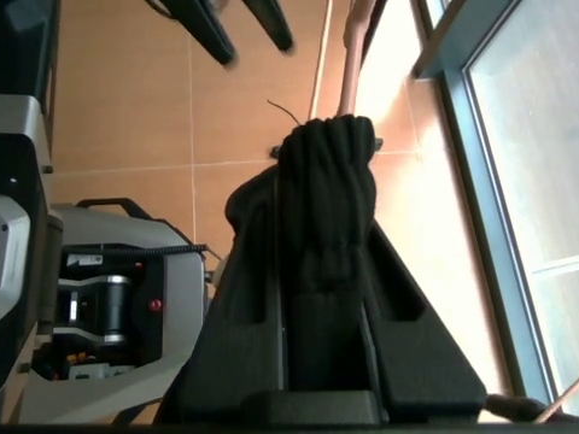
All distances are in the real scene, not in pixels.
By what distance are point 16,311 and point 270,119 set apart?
1.174 m

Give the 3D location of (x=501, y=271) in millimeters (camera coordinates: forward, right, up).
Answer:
(1224, 660, -172)

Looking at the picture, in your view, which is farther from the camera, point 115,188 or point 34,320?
point 115,188

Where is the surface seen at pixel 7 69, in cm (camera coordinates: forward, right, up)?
(43.0, -32.5, 17.1)

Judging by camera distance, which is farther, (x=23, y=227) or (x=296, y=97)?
(x=296, y=97)

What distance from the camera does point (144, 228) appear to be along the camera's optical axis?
1.053 metres

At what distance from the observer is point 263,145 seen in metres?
1.414

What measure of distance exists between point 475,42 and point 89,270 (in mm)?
1407

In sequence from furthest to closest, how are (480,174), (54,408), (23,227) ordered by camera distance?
(480,174) → (54,408) → (23,227)

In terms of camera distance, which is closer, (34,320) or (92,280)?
(34,320)

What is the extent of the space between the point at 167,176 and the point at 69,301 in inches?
22.11

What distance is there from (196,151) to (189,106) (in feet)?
0.608

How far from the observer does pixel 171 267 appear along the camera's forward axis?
1.024 meters

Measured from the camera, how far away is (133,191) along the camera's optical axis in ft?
4.372

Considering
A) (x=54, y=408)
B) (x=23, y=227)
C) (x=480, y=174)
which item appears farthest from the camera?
(x=480, y=174)

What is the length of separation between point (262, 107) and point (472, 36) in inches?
29.60

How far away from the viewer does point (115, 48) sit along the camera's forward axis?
1469 millimetres

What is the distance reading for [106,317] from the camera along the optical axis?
0.990 m

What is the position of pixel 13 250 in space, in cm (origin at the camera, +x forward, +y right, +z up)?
(39.1, -28.8, -3.5)

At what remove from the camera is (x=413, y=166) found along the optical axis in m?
1.345

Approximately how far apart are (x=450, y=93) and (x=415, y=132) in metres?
0.183

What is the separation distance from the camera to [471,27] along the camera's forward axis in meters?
1.274

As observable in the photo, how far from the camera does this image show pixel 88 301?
98.4cm
